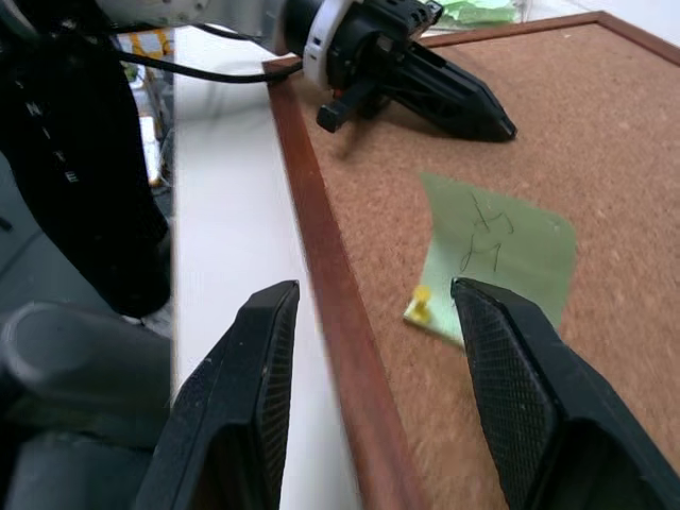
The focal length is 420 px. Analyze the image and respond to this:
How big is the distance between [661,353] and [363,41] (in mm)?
185

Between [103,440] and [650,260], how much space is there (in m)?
0.37

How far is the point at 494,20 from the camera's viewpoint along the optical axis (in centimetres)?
34.3

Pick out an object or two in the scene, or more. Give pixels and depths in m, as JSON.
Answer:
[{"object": "yellow pushpin", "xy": [422, 305], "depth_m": 0.158}]

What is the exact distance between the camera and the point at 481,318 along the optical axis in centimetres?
9.0

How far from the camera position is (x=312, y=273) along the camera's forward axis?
17.6 centimetres

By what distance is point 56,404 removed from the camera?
0.957ft

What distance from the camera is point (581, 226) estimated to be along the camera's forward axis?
0.18 m

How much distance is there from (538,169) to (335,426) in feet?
0.54

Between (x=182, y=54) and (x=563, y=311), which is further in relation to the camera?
(x=182, y=54)

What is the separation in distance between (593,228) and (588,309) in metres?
0.05

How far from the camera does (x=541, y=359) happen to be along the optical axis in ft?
0.22

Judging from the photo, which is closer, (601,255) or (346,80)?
(601,255)

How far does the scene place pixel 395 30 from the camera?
207 millimetres

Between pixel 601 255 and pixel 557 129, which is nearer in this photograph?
pixel 601 255

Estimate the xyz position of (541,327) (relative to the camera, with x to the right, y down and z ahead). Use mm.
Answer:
(36, 13, 73)

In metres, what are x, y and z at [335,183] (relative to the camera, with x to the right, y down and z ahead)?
(-0.001, -0.037, 0.215)

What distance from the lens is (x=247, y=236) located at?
0.20 meters
